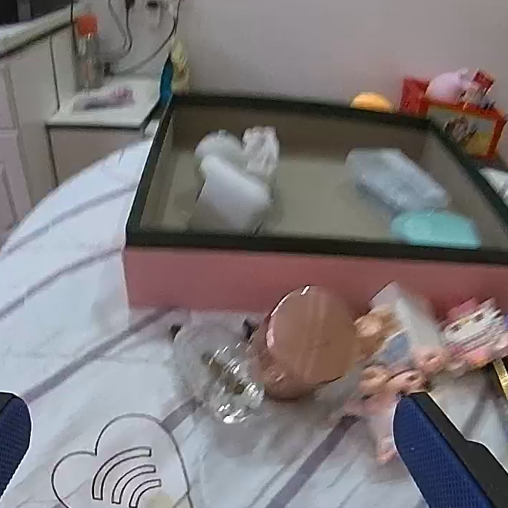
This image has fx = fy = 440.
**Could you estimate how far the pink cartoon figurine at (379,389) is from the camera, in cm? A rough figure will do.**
20 cm

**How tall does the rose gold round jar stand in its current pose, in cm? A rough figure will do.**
5 cm

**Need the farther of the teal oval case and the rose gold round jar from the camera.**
the teal oval case

